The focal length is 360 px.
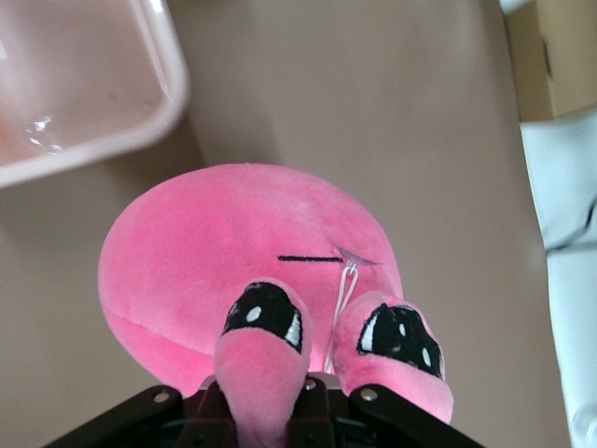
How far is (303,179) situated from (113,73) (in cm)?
34.3

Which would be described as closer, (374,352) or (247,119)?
(374,352)

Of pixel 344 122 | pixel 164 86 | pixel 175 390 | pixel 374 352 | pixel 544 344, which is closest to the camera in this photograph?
pixel 175 390

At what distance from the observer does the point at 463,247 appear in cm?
54.2

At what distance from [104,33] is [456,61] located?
454mm

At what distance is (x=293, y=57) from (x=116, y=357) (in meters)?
0.456

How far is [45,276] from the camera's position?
1.466ft

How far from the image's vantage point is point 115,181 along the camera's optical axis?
1.458ft

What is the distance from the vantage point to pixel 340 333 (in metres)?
0.155

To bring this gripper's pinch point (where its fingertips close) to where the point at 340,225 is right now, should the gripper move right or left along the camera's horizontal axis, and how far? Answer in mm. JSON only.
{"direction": "right", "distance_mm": 33}

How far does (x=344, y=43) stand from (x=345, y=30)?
1.6 cm

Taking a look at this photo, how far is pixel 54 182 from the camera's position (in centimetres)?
43.2

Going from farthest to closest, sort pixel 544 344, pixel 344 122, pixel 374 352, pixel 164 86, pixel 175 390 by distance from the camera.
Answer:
pixel 544 344, pixel 344 122, pixel 164 86, pixel 374 352, pixel 175 390

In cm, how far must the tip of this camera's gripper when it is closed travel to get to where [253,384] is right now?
5.9

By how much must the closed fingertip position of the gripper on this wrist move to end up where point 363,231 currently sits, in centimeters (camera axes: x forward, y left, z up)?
(4.3, -4.7, 5.7)

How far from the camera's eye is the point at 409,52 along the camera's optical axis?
1.599 feet

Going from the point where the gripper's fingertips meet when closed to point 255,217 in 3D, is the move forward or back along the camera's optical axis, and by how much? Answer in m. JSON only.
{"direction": "forward", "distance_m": 0.042}

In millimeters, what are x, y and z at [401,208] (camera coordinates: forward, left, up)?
(516, -144, 24)

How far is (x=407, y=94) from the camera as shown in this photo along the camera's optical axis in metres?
0.495

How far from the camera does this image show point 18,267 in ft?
1.444

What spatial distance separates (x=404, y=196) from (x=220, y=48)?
0.313 meters

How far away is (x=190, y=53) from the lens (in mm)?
439

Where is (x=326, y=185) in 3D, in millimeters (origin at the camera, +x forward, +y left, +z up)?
(220, -16, 24)

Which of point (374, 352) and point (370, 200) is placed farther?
point (370, 200)

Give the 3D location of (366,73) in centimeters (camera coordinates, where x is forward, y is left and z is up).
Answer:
(48.1, -8.7, 20.4)

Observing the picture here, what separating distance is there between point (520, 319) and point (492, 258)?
4.77 inches

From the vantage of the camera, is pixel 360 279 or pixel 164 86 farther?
pixel 164 86
